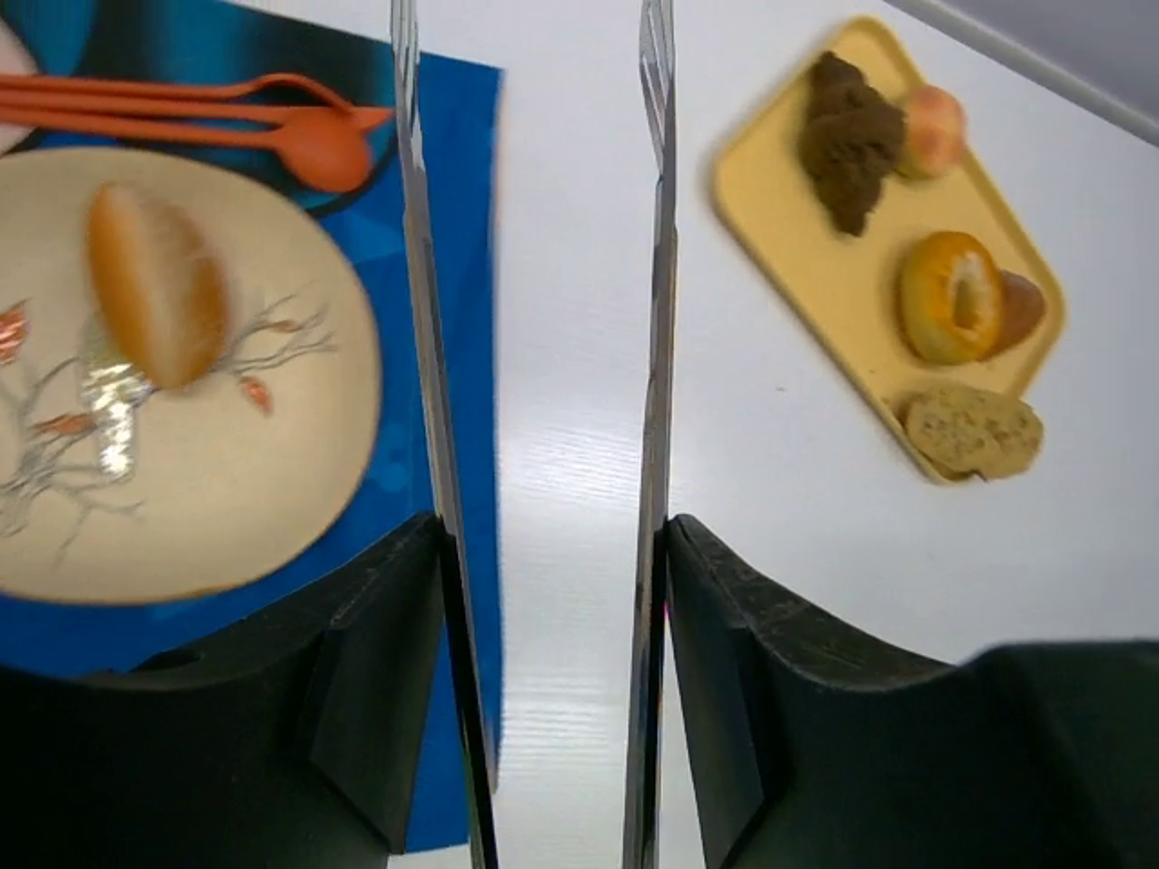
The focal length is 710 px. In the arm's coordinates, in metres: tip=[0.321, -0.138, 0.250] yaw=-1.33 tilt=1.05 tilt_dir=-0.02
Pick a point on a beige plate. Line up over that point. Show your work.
Beige plate: at (236, 487)
Going straight down, the gripper lands at: (387, 521)
Offset right in the image ~ -0.071 m
Offset up in the image ~ 0.016 m
Image right, in the arm's axes = (cos(yaw), sin(yaw)) = (cos(-1.33), sin(-1.33)) = (0.238, -0.971)
Image up, in the arm's axes = (-sin(yaw), cos(yaw)) = (0.971, 0.238)
Move = offset right * image right + offset up * image up = -0.071 * (0.238, -0.971) + 0.016 * (0.971, 0.238) = (-0.001, 0.073) m
New position = tip + move = (0.321, -0.138) + (-0.001, 0.073) = (0.320, -0.065) m
Length of the move = sqrt((-0.001)**2 + 0.073**2) = 0.073 m
Lined up before moving (within 0.02 m)? 0.073 >= 0.02, so no
